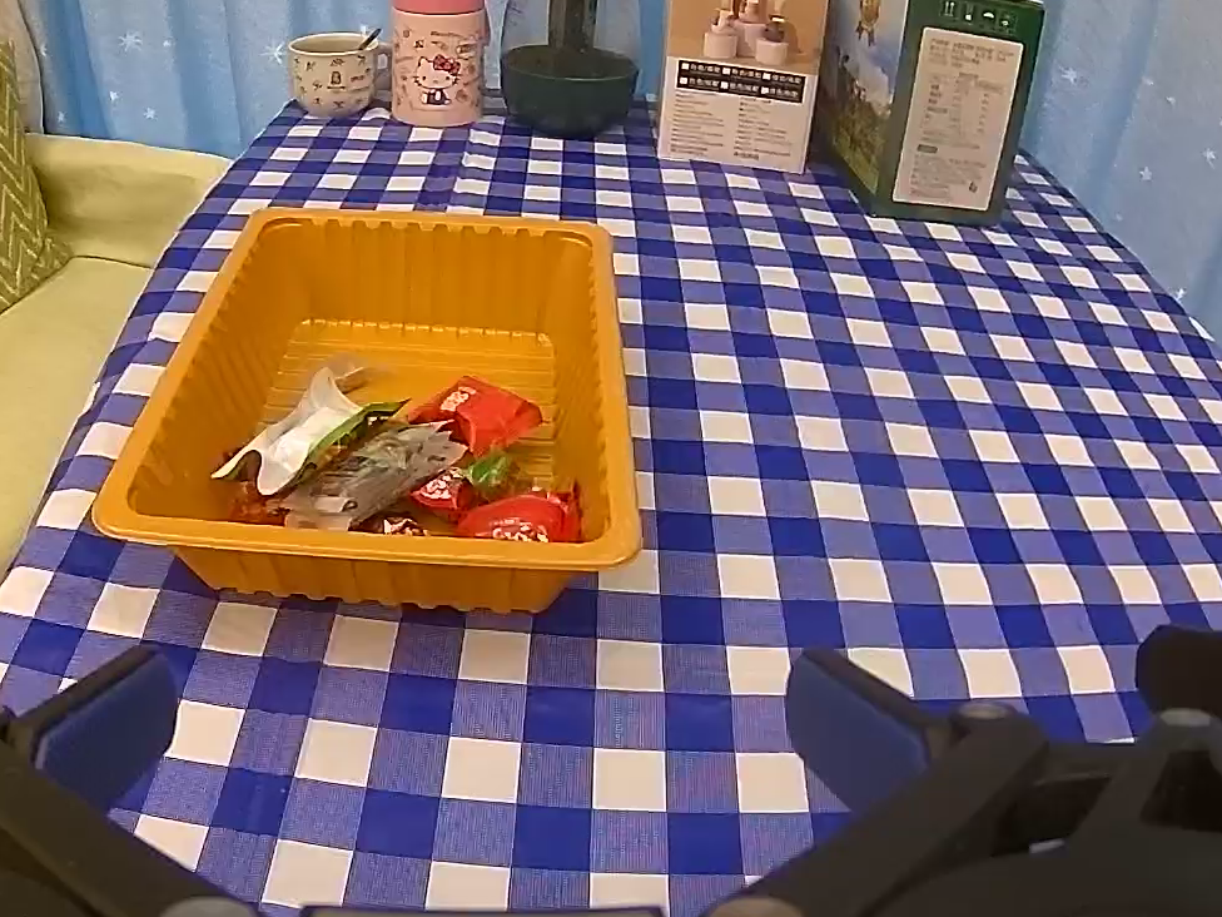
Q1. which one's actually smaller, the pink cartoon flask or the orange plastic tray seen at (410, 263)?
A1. The pink cartoon flask.

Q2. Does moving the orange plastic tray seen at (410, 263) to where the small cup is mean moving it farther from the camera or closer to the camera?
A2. Farther.

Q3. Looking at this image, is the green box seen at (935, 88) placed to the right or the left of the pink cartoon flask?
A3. Right.

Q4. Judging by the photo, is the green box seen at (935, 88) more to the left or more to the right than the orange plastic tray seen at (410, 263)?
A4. Right.

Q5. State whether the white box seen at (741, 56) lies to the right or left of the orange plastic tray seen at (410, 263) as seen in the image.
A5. Right.

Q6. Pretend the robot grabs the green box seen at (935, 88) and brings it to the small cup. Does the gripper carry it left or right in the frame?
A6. Left.

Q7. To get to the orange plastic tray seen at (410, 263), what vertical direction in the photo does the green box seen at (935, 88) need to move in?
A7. Down.

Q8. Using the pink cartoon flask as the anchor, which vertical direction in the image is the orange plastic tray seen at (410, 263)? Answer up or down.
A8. Down.

